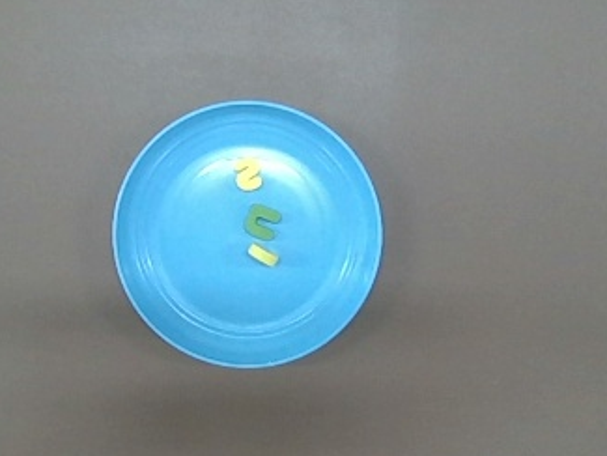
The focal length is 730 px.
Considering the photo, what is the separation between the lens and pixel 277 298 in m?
0.551

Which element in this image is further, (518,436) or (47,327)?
(518,436)

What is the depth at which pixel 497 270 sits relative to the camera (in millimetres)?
572

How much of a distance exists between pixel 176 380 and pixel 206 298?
0.241 feet

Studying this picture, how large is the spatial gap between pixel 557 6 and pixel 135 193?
1.113 ft

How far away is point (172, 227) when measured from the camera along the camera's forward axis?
1.769ft

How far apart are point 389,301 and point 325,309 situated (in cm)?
5.4

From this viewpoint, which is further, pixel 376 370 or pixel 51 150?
pixel 376 370

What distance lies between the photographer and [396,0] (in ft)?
1.792

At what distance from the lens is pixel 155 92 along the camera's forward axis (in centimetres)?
54.0

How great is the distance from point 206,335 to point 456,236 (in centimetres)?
20.7

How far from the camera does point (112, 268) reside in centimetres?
55.0

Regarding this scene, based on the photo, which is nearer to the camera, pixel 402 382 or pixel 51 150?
pixel 51 150

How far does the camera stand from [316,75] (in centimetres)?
54.7

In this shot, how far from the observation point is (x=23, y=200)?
0.540 metres

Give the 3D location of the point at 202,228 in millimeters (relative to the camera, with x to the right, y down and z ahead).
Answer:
(-76, 1, 542)

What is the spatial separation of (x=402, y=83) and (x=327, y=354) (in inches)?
8.44

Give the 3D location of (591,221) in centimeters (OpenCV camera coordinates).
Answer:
(22.1, -0.4, 57.3)

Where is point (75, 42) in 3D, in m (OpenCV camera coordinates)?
(-0.168, -0.136, 0.532)

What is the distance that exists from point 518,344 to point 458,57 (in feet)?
0.745

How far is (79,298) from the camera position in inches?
21.68
